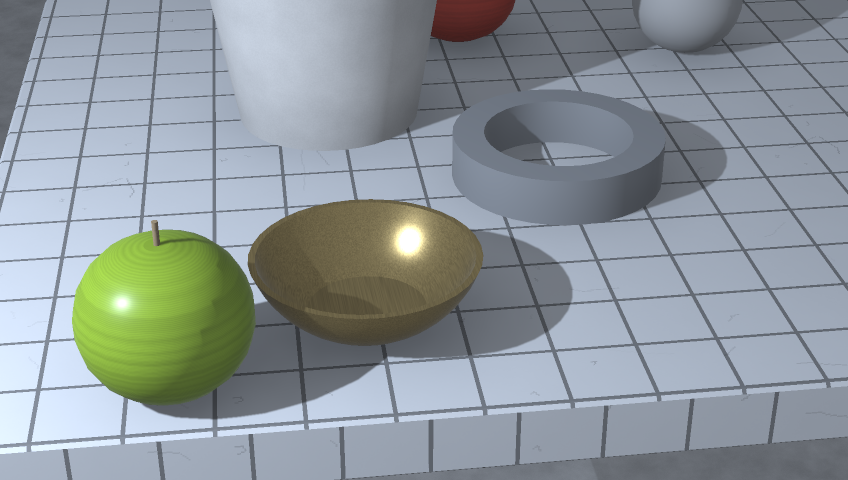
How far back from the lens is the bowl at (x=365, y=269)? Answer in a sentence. It's about 64.6 cm away.
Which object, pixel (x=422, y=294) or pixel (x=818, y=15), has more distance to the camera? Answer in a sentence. It would be pixel (x=818, y=15).
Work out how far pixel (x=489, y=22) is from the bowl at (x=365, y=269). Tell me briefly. Just about 27.7 cm.
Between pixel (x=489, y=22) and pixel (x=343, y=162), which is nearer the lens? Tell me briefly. Looks like pixel (x=343, y=162).
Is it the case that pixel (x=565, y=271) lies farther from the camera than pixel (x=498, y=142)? Nope.
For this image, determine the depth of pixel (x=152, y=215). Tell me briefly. Approximately 70.2 cm.
